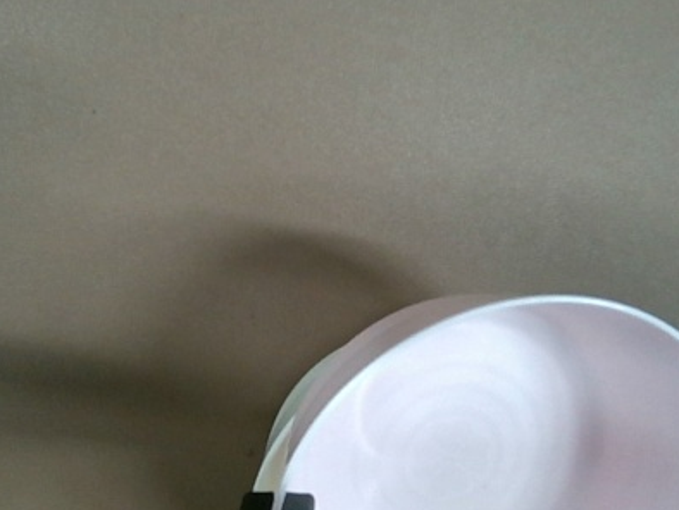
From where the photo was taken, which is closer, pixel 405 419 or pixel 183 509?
pixel 405 419

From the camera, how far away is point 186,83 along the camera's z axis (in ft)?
0.649

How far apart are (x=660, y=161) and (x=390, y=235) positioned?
0.099 meters

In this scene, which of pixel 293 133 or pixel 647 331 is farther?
pixel 293 133

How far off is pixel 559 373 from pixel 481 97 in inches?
3.53

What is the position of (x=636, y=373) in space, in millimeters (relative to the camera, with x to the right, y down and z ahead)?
(80, 32, 179)

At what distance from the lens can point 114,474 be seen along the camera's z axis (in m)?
0.215

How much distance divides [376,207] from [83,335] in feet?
0.331

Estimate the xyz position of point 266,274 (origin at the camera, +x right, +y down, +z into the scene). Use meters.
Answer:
(-0.024, 0.007, 0.213)

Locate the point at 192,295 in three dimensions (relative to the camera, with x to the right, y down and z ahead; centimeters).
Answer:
(-4.7, 1.3, 21.0)

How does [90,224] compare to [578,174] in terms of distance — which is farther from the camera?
[578,174]

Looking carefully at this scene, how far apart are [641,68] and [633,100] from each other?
1.1cm

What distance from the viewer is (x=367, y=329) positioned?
203mm

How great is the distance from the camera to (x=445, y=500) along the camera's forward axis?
19.4cm

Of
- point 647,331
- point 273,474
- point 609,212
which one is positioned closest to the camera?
point 647,331

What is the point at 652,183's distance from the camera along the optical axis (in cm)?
23.7

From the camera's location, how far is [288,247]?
0.213m

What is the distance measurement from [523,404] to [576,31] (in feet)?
0.392

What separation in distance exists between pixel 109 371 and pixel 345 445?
80mm

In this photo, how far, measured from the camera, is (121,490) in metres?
0.217

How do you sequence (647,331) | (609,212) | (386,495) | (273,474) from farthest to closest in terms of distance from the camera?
1. (609,212)
2. (273,474)
3. (386,495)
4. (647,331)

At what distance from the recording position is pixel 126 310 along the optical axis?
206 mm

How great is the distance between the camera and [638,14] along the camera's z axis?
0.223 metres
